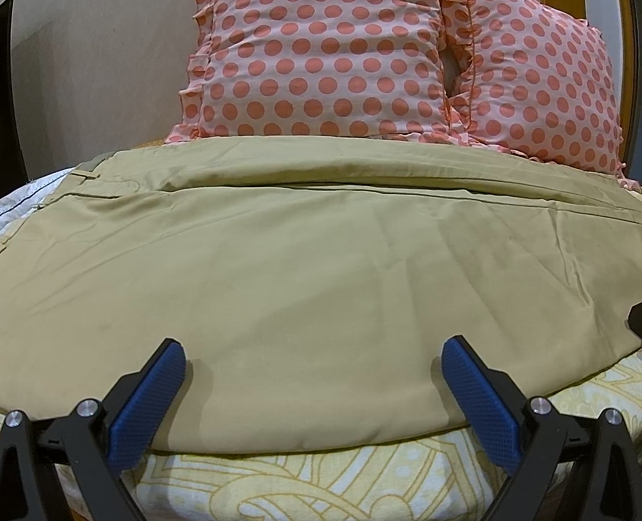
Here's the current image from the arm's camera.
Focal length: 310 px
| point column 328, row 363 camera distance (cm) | 11.2 |
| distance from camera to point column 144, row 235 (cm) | 19.3 |
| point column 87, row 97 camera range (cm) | 50.1 |
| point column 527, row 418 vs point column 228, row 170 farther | point column 228, row 170 |
